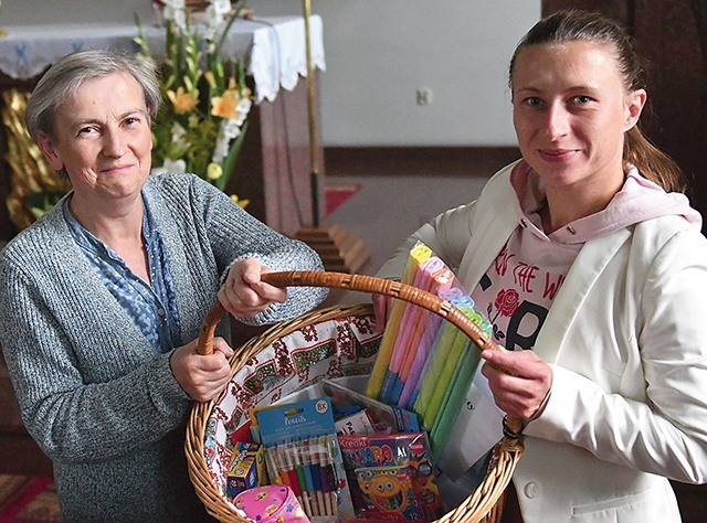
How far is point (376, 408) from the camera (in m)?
1.33
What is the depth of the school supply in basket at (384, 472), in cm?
126.1
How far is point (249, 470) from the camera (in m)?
1.28
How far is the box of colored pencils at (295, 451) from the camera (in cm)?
130.8
